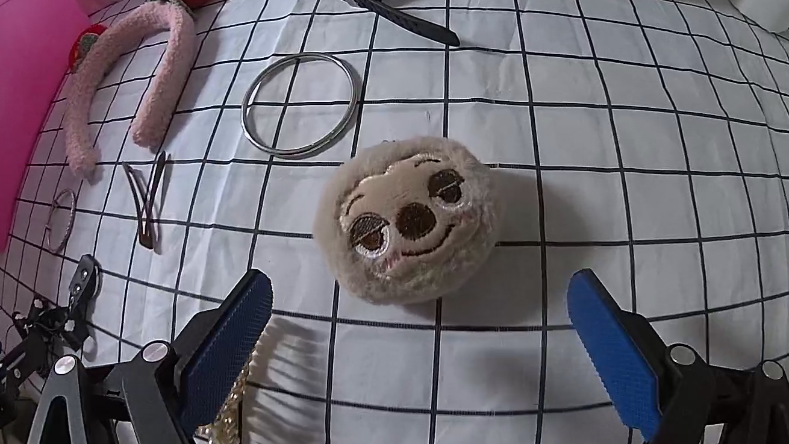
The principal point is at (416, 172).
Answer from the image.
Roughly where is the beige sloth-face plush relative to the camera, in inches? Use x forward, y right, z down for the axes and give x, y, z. (5.2, -0.2, 0.6)
